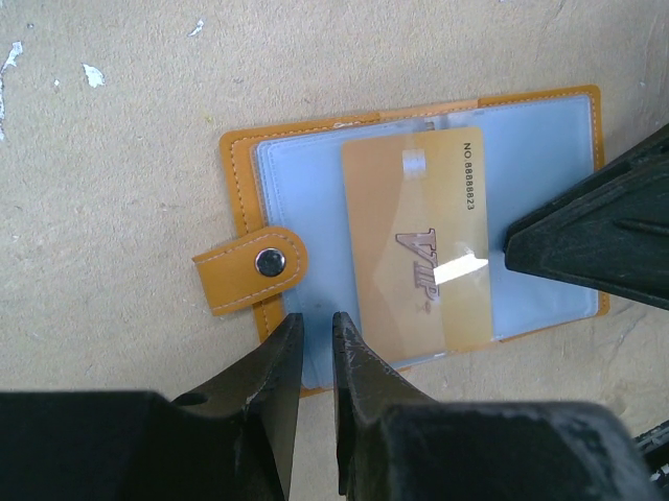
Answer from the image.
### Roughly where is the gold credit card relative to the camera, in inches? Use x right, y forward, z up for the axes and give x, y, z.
1.1, 5.8, 1.0

